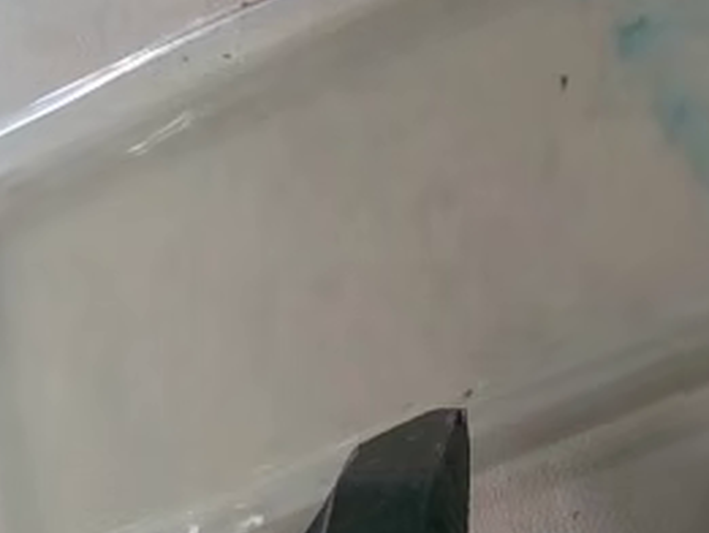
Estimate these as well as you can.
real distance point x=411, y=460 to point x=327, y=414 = 1 inch
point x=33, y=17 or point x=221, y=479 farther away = Point x=33, y=17
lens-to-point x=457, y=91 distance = 5 inches
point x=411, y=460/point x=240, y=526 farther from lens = Point x=240, y=526
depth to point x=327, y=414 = 5 inches
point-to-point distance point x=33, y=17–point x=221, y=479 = 3 inches
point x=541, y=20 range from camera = 5 inches
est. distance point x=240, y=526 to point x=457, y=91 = 2 inches
